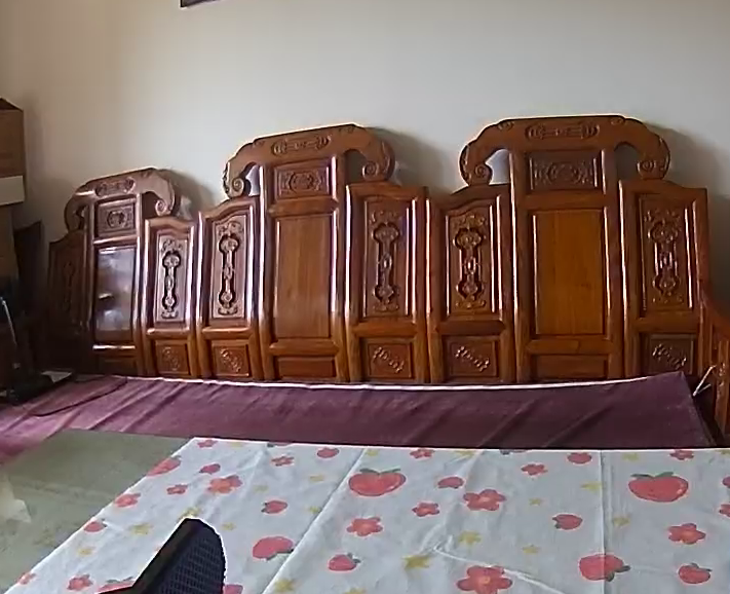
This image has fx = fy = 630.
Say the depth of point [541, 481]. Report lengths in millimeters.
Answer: about 791 mm
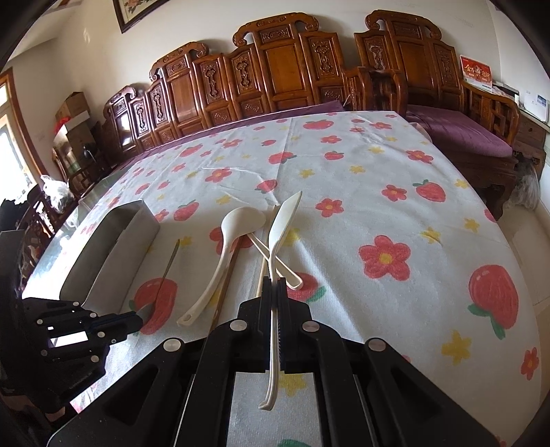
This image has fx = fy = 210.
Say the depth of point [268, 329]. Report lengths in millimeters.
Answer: about 81 mm
